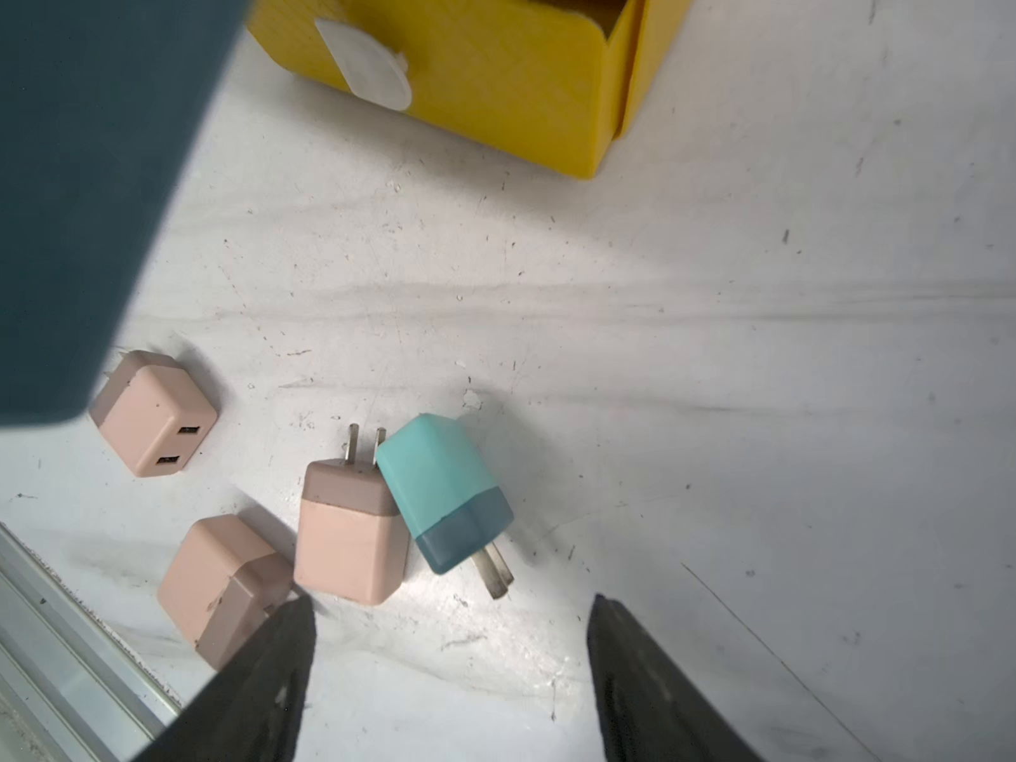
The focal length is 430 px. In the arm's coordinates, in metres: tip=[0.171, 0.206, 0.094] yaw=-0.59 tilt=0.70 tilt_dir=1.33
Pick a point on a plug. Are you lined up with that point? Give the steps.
Plug: pixel (451, 501)
Where the gripper would land, going straight down: (504, 564)
Offset right in the picture ≈ -0.012 m
Offset up in the picture ≈ 0.022 m
Picture right, in the arm's axes = (cos(yaw), sin(yaw)) = (cos(-0.59), sin(-0.59)) = (0.831, -0.556)
Picture up, in the arm's axes = (-sin(yaw), cos(yaw)) = (0.556, 0.831)
Move = offset right × picture right + offset up × picture up = -0.012 × (0.831, -0.556) + 0.022 × (0.556, 0.831) = (0.002, 0.025) m
New position = tip + move = (0.171, 0.206) + (0.002, 0.025) = (0.173, 0.231) m
Distance to move = √(0.002² + 0.025²) = 0.025 m
Lined up (within 0.02 m)? 0.025 ≥ 0.02, so no
